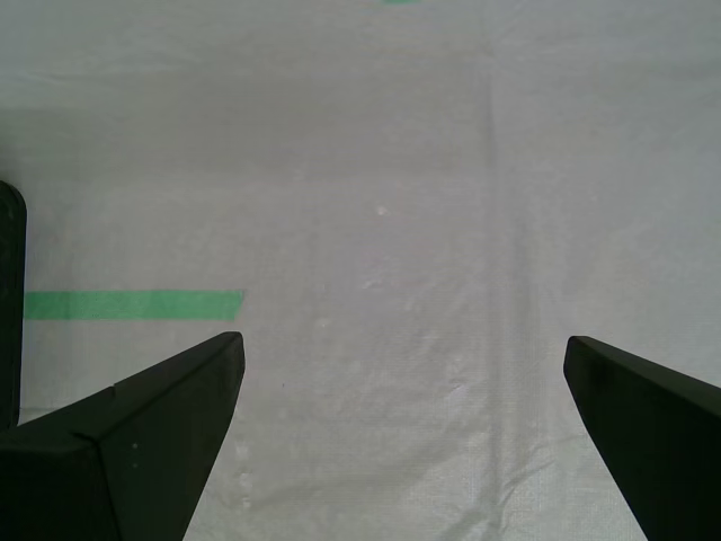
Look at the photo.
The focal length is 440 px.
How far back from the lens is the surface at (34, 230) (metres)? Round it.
It's about 0.29 m away.
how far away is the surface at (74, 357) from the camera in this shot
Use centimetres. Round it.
Depth: 29 cm.
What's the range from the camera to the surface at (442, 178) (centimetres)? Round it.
About 29 cm.
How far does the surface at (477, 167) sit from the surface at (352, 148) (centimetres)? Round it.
The distance is about 8 cm.
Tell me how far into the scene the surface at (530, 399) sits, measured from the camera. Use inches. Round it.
The depth is 11 in.
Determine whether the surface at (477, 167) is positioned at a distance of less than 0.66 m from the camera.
yes
